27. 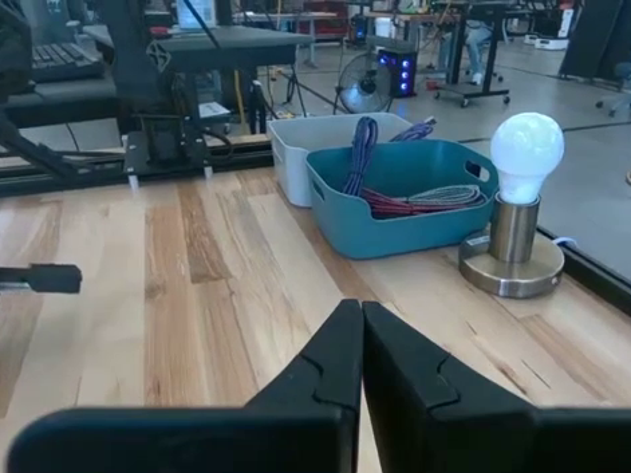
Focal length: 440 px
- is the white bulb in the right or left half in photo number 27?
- right
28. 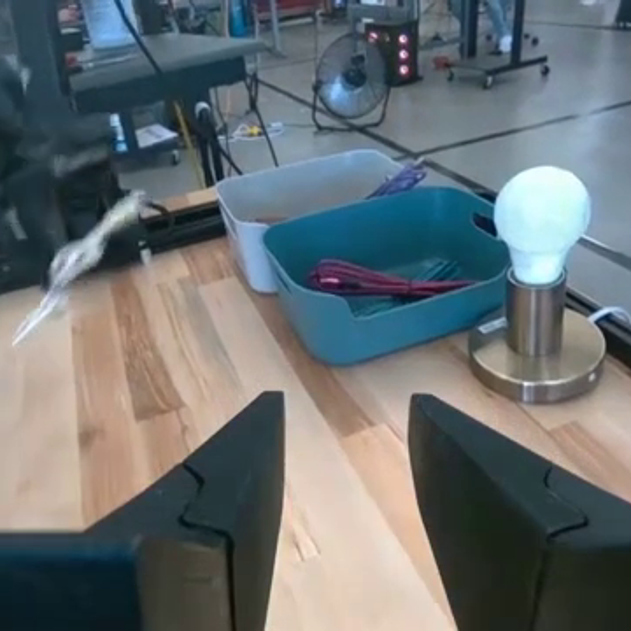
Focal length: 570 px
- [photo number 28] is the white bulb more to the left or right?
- right
